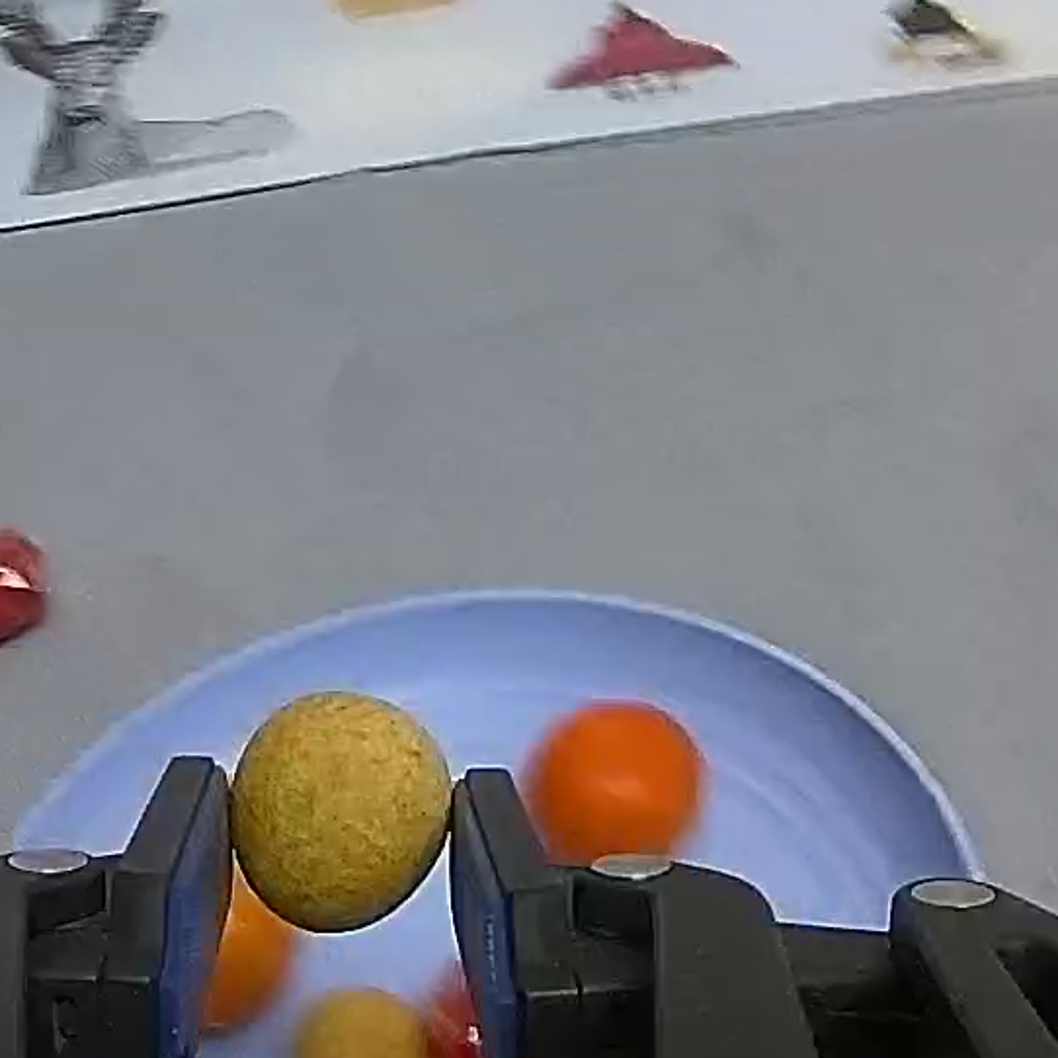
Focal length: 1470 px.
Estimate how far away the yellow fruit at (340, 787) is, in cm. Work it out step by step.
Actual size ~ 2.4 cm
Edges: (340, 693), (340, 930)
Size in the image = 930 - 693 = 237 px
Distance = focal length * actual size / size in the image = 1470 * 2.4 / 237 = 14.9 cm
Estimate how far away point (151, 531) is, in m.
0.43
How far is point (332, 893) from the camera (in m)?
0.14
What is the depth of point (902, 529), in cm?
36.6
